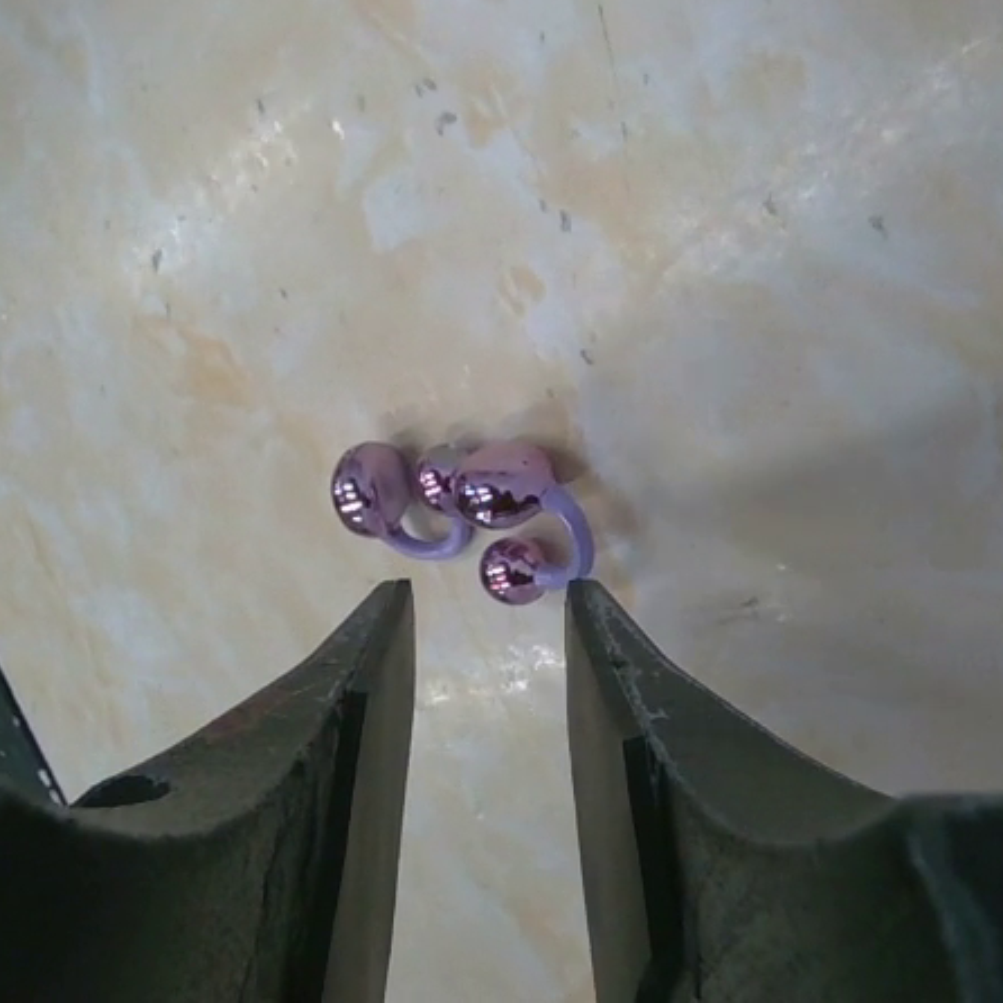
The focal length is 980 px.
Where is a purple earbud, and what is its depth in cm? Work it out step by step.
Position in the image: (511, 491)
Endpoints: (485, 445), (551, 588)
Size in the image = sqrt((551 - 485)**2 + (588 - 445)**2) = 157 px
Physical size ~ 2.8 cm
Depth = focal length * physical size / size in the image = 980 * 2.8 / 157 = 17.5 cm
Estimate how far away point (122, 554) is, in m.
0.27
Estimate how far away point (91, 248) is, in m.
0.23
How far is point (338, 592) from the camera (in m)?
0.22
